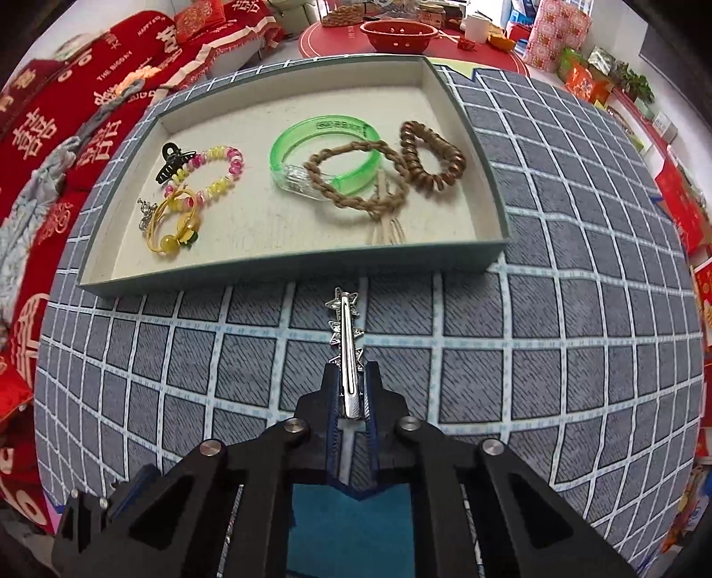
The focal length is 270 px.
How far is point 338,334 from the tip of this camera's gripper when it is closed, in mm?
23

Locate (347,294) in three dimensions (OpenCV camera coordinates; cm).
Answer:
(-0.1, -0.5, 14.0)

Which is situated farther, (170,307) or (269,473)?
(170,307)

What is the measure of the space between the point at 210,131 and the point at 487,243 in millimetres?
264

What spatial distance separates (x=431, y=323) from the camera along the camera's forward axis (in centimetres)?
13.1

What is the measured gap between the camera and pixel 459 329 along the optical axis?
12.9 centimetres

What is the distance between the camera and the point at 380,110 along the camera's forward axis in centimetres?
18.5

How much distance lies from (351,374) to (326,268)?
2.01 inches

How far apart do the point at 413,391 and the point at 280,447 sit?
74 millimetres

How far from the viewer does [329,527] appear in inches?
4.16

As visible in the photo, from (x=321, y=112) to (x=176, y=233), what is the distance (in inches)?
5.97

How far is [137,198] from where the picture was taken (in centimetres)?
19.3

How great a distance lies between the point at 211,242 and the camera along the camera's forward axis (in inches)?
6.26

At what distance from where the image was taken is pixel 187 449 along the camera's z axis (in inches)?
4.87

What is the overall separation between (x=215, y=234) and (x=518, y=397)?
7.97 inches

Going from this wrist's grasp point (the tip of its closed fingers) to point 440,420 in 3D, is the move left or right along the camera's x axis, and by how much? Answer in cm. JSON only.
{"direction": "right", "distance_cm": 4.2}

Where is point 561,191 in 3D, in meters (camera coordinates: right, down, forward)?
(0.161, -0.085, 0.147)

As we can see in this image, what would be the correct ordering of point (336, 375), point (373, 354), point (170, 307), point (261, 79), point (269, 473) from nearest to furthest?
1. point (269, 473)
2. point (336, 375)
3. point (373, 354)
4. point (170, 307)
5. point (261, 79)

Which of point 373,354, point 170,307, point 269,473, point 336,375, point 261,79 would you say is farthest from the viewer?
point 261,79

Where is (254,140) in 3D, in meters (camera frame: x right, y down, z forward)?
(-0.078, -0.135, 0.187)

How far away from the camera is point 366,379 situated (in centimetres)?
10.6

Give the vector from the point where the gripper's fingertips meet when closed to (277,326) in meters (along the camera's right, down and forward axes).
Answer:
(-0.038, -0.025, 0.011)

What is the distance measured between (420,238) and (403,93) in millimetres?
163

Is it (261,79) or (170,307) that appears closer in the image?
(170,307)

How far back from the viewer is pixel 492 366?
122 mm

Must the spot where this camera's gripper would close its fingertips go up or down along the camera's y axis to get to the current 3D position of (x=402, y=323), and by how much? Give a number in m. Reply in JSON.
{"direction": "up", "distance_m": 0.027}

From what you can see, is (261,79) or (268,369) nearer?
(268,369)
